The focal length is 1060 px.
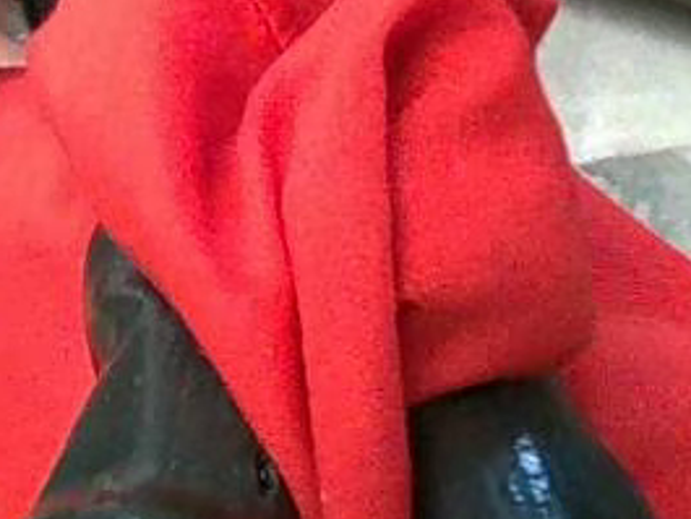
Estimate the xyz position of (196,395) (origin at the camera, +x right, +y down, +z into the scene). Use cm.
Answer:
(-0.9, 0.8, 6.5)

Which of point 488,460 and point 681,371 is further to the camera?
point 681,371

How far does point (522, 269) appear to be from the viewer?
0.219 ft

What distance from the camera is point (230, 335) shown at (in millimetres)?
63

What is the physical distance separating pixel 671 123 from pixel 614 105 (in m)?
0.053

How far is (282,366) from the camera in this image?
63 mm

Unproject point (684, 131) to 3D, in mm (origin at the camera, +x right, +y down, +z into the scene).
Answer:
(297, -116, 988)

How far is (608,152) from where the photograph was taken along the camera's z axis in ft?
3.251

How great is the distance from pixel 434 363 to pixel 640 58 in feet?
3.390

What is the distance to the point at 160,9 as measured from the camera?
0.074m

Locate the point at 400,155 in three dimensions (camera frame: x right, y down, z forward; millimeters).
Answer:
(3, -7, 68)

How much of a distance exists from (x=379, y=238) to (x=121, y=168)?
0.064ft

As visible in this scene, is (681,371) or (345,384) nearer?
(345,384)

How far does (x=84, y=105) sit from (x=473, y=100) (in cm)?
2.8

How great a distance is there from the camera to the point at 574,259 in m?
0.069

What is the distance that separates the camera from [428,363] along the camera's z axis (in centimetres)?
6.5

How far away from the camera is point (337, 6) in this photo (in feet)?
0.245

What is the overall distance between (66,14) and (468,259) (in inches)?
1.56

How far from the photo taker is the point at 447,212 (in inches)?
2.61
